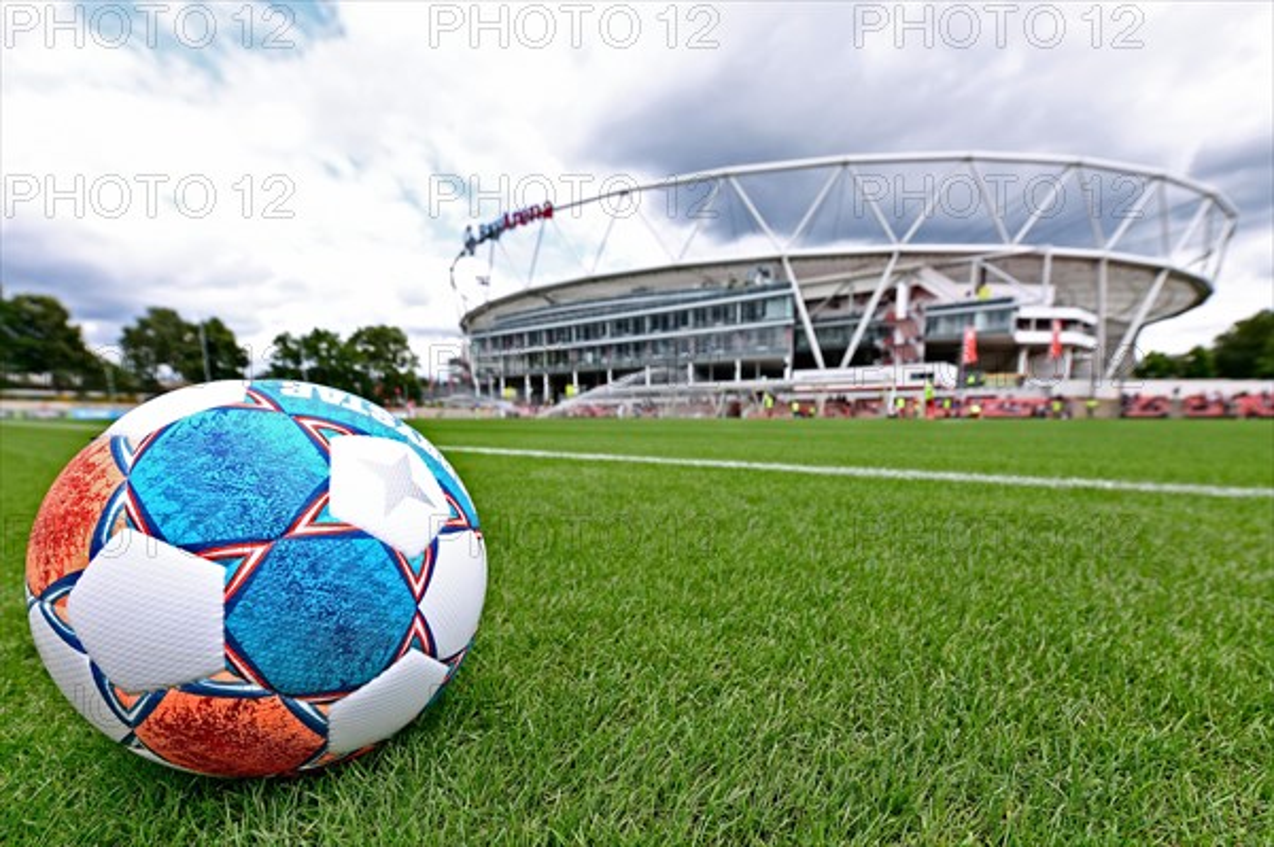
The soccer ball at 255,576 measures 22.0 cm across.
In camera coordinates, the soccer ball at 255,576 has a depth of 30.0 cm.
